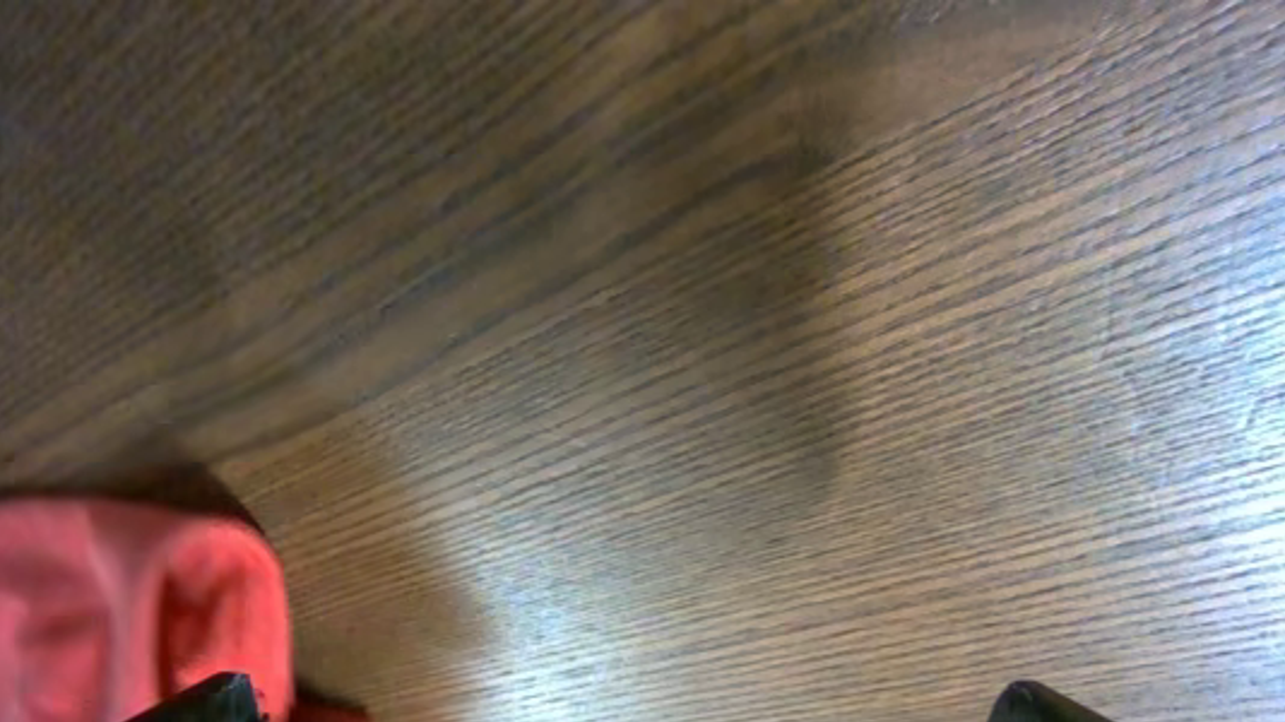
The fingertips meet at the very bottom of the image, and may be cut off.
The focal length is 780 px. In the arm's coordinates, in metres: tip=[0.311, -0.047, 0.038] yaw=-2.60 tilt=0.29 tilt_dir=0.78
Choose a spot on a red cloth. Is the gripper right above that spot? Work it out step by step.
Red cloth: pixel (56, 610)
Where the gripper would land: (703, 500)
Offset right in the picture ≈ -0.163 m
Offset up in the picture ≈ -0.059 m
Picture right, in the arm's axes = (cos(yaw), sin(yaw)) = (cos(-2.60), sin(-2.60)) = (-0.857, -0.516)
Picture up, in the arm's axes = (-sin(yaw), cos(yaw)) = (0.516, -0.857)
Move = offset right · picture right + offset up · picture up = -0.163 · (-0.857, -0.516) + (-0.059) · (0.516, -0.857) = (0.109, 0.135) m
Target = tip + move = (0.311, -0.047) + (0.109, 0.135) = (0.420, 0.088) m
Distance to move = √(0.109² + 0.135²) = 0.174 m
Lined up (within 0.02 m)? 0.174 ≥ 0.02, so no
